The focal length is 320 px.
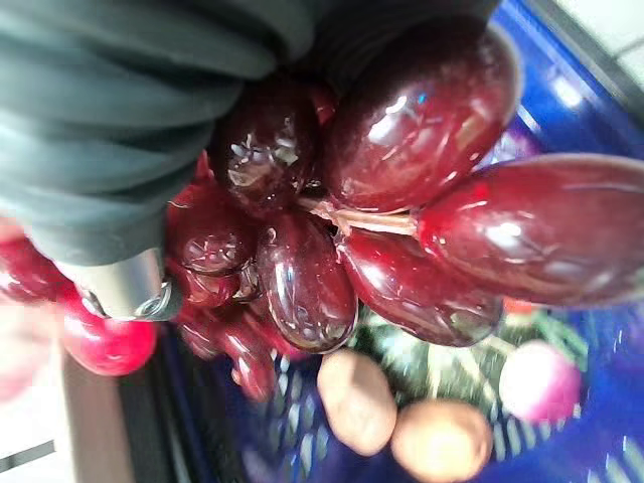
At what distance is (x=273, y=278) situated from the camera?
3.20 inches

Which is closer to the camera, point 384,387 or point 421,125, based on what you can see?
point 421,125

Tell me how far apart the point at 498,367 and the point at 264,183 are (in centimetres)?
33.1

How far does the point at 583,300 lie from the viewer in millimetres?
66

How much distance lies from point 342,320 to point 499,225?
43 millimetres

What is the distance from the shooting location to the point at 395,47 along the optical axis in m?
0.061

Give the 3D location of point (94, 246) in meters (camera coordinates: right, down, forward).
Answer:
(-0.044, -0.002, 0.065)

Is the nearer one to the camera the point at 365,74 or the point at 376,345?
the point at 365,74

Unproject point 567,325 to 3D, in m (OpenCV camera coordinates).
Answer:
(0.235, 0.065, 0.286)

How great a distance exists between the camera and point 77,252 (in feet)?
0.213

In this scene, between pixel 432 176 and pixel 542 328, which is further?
pixel 542 328

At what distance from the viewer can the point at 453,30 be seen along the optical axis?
56 mm

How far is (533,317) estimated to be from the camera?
0.978 ft

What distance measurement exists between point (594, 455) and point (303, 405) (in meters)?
0.232

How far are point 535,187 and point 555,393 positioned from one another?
312 millimetres

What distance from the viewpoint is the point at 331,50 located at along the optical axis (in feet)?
0.221

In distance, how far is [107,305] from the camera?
0.085 metres

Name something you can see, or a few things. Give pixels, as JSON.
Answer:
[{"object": "red grapes", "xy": [404, 231]}]
